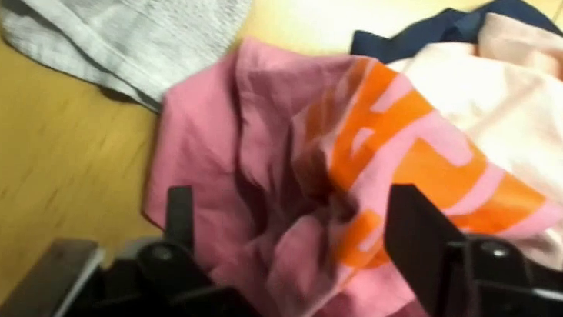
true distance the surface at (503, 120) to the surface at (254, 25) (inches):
7.2
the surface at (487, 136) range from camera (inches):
12.6
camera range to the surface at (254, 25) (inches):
16.3
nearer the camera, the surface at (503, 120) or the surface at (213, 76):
surface at (503, 120)
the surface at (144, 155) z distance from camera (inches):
15.9
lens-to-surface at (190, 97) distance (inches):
15.4
